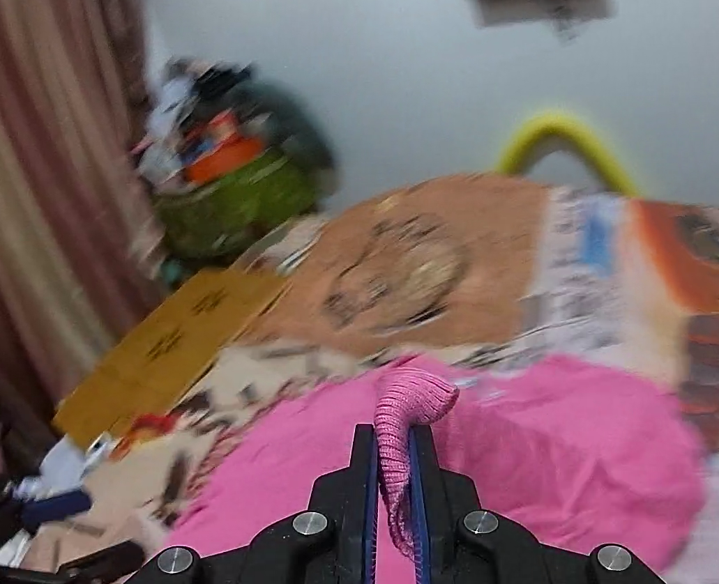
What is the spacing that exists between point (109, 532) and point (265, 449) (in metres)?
0.203

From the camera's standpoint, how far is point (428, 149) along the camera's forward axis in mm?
1486

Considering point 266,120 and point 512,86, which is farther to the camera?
point 266,120

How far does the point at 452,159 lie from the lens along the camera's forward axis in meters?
1.460

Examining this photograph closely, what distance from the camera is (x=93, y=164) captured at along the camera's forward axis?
1.546m

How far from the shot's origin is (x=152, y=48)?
68.27 inches

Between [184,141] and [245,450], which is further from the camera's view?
[184,141]

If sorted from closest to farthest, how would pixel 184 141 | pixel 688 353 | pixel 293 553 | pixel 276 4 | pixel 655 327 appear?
1. pixel 293 553
2. pixel 688 353
3. pixel 655 327
4. pixel 276 4
5. pixel 184 141

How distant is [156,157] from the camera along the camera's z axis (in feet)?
5.572

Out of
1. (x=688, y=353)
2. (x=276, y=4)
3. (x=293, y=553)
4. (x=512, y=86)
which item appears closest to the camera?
(x=293, y=553)

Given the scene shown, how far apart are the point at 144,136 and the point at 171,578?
210.3cm

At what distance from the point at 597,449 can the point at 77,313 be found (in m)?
1.734

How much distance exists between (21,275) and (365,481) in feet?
5.675

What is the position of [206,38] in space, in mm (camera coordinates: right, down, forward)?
(-707, -1175, 1645)

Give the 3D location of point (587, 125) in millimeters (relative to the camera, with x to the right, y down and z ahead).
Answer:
(692, -538, 1134)

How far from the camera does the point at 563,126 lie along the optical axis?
117.2 centimetres

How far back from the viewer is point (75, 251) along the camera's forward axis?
56.62 inches

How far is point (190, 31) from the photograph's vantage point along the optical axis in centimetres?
165.7

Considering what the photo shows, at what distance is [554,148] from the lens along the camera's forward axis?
1.240 m

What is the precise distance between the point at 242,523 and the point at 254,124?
1512 mm

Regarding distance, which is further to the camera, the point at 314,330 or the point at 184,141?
the point at 184,141

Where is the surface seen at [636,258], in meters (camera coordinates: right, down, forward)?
(0.358, -0.053, 0.478)

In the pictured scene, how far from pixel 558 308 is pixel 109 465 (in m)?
0.539
